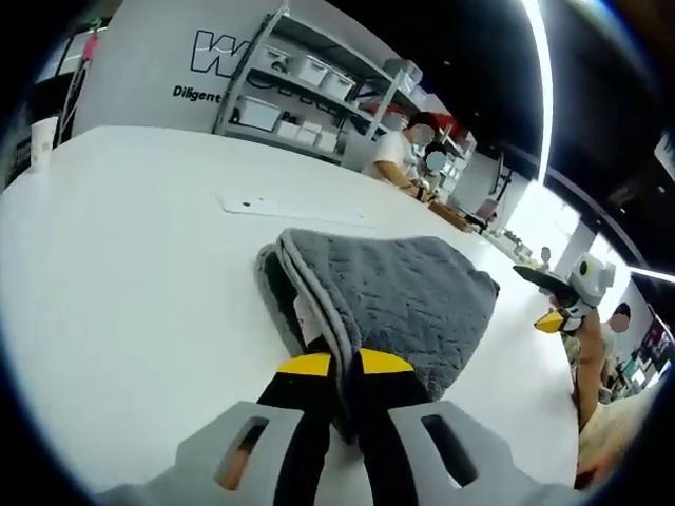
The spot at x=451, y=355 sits fourteen centimetres from the camera.
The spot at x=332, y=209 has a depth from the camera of forty centimetres.
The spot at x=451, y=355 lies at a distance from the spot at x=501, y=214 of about five hundred ninety-four centimetres.
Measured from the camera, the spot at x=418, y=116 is one hundred thirty-two centimetres away.
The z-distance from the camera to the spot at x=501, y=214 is four hundred forty-nine centimetres.
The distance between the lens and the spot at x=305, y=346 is thirteen centimetres.
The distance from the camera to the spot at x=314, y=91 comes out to one hundred fifty-nine centimetres.
